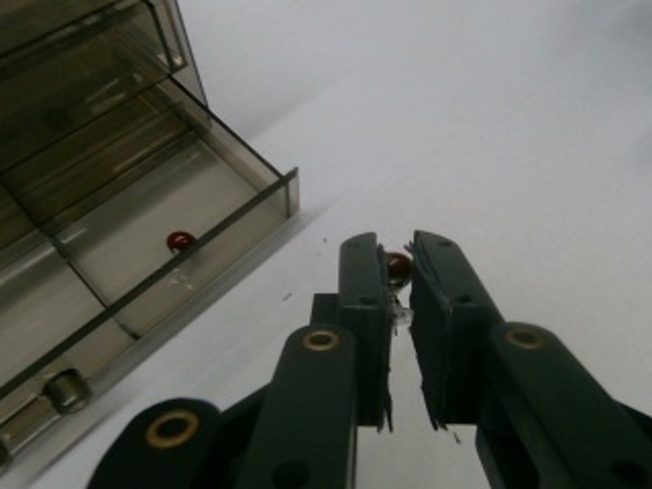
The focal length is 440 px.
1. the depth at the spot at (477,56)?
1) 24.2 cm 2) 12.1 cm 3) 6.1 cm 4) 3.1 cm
1)
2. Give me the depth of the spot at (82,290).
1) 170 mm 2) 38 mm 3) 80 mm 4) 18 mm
1)
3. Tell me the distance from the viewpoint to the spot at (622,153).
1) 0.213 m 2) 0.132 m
1)
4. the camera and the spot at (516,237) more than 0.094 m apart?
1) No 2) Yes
2)
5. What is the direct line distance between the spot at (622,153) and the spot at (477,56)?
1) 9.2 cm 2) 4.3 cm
1)
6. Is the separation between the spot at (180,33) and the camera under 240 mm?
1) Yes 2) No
1)
